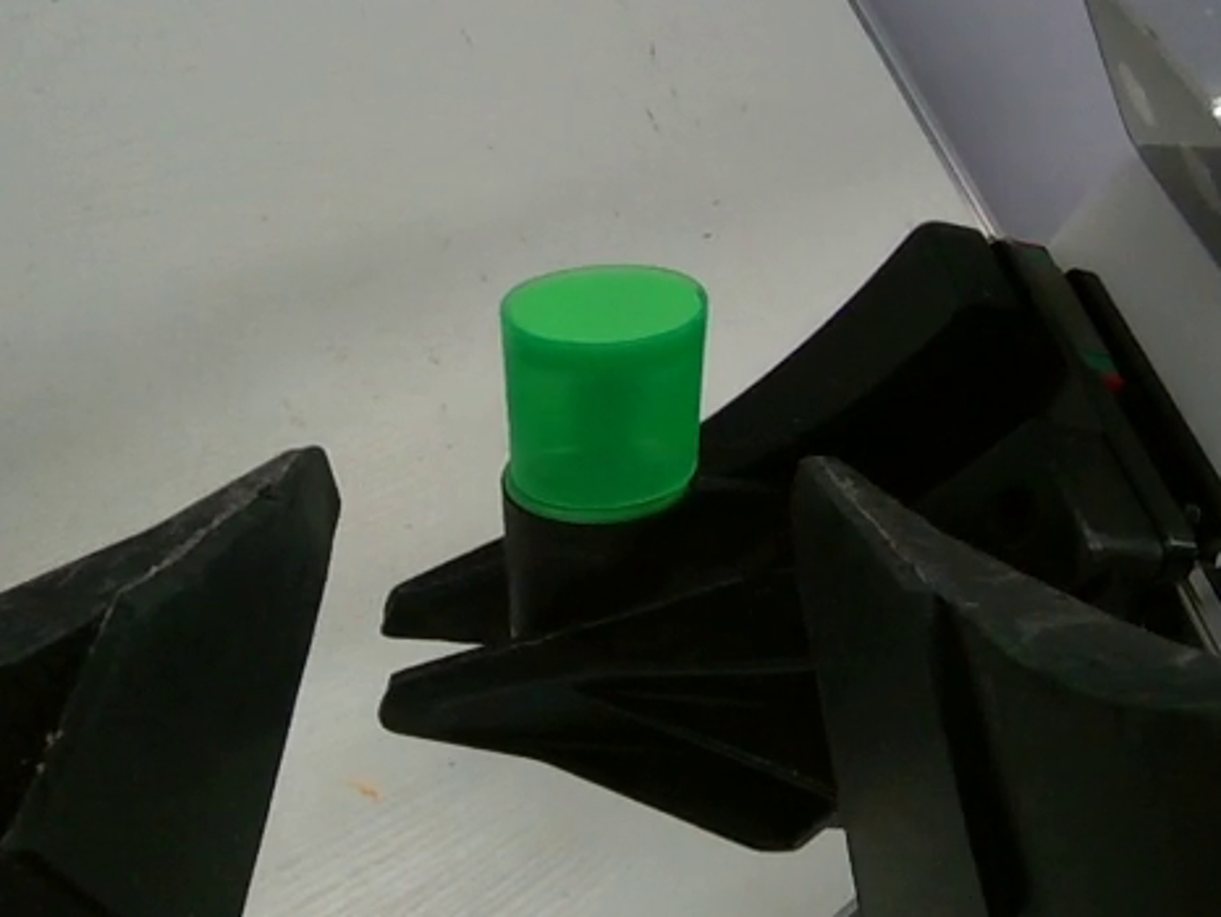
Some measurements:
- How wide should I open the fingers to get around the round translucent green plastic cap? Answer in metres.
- Around 0.026 m
